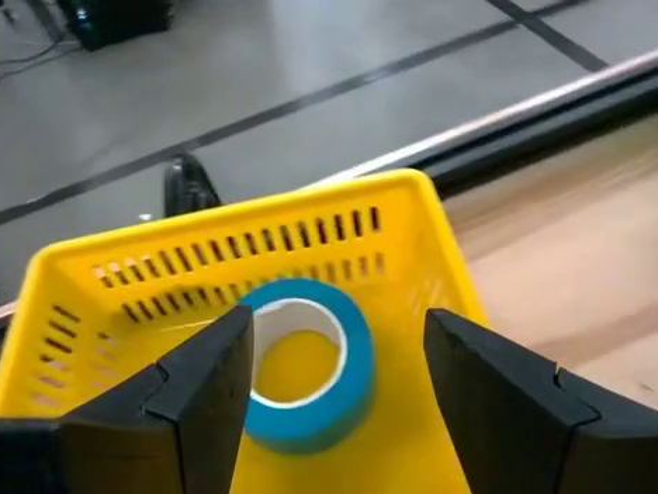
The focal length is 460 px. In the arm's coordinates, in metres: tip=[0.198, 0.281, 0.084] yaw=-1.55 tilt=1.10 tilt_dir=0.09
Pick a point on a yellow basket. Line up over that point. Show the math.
Yellow basket: pixel (87, 294)
Going straight down, the gripper lands at: (360, 455)
Gap right in the image ≈ -0.111 m
Gap up in the image ≈ 0.062 m
Image right, in the arm's axes = (cos(yaw), sin(yaw)) = (cos(-1.55), sin(-1.55)) = (0.021, -1.000)
Image up, in the arm's axes = (-sin(yaw), cos(yaw)) = (1.000, 0.021)
Move = gap right · image right + gap up · image up = -0.111 · (0.021, -1.000) + 0.062 · (1.000, 0.021) = (0.060, 0.112) m
New position = tip + move = (0.198, 0.281) + (0.060, 0.112) = (0.258, 0.393) m
Length of the move = √(0.060² + 0.112²) = 0.127 m
Lined up before the move (within 0.02 m)? 0.127 ≥ 0.02, so no
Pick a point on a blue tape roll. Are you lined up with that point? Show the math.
Blue tape roll: pixel (311, 351)
Going straight down, the gripper lands at: (360, 455)
Gap right in the image ≈ -0.016 m
Gap up in the image ≈ 0.041 m
Image right, in the arm's axes = (cos(yaw), sin(yaw)) = (cos(-1.55), sin(-1.55)) = (0.021, -1.000)
Image up, in the arm's axes = (-sin(yaw), cos(yaw)) = (1.000, 0.021)
Move = gap right · image right + gap up · image up = -0.016 · (0.021, -1.000) + 0.041 · (1.000, 0.021) = (0.041, 0.017) m
New position = tip + move = (0.198, 0.281) + (0.041, 0.017) = (0.239, 0.298) m
Length of the move = √(0.041² + 0.017²) = 0.044 m
Lined up (within 0.02 m)? 0.044 ≥ 0.02, so no
